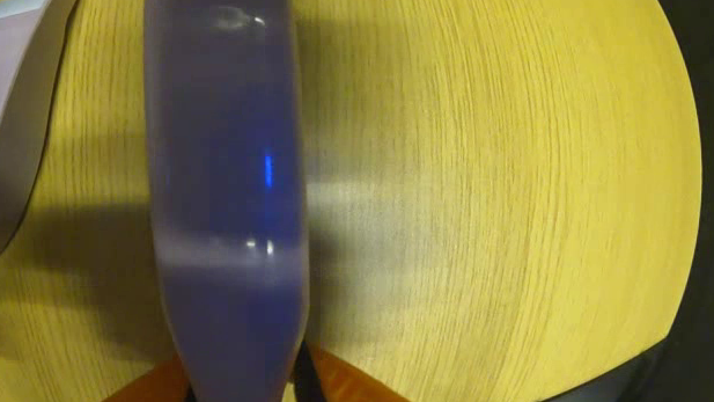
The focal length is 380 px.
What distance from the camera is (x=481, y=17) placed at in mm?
142

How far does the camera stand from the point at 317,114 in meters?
0.129

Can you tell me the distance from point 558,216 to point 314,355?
0.430 feet

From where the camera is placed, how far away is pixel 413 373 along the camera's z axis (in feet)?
0.502

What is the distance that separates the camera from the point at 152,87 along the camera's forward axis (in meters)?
0.072

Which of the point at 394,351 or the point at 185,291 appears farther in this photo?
the point at 394,351

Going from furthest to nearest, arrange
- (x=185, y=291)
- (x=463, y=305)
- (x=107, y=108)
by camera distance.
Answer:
1. (x=463, y=305)
2. (x=107, y=108)
3. (x=185, y=291)

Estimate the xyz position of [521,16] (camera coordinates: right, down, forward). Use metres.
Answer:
(0.088, -0.098, 0.147)

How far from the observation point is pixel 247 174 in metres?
0.081

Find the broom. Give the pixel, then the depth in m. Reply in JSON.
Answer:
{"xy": [225, 134], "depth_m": 0.078}

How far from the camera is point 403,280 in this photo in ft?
0.476

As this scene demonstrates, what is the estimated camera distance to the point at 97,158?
11.3 centimetres

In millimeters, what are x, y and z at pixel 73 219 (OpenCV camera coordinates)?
(-108, 8, 112)

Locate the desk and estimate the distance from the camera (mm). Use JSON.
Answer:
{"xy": [491, 134], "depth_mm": 147}

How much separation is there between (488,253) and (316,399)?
9.6cm

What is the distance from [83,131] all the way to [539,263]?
0.682 feet

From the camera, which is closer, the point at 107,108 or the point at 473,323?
the point at 107,108

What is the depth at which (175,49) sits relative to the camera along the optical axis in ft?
0.233

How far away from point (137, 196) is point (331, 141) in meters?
0.076
